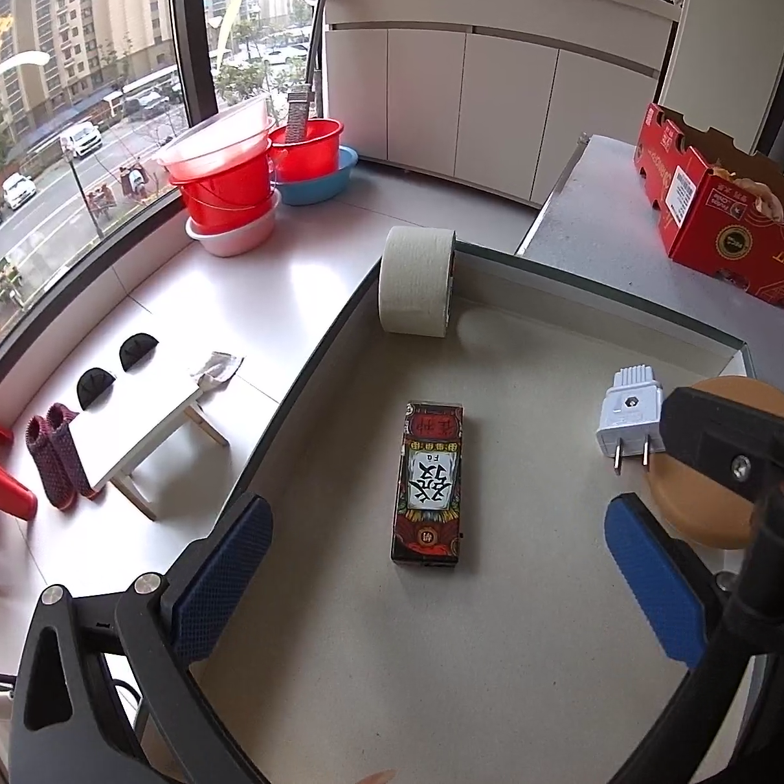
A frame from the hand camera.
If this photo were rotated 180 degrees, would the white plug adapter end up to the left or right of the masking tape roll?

Left.

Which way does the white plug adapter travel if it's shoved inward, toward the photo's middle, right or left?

Left.

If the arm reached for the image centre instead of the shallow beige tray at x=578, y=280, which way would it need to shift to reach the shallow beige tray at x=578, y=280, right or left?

Right.

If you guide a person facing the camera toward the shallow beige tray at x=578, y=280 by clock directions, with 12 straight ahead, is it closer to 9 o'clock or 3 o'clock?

9 o'clock.

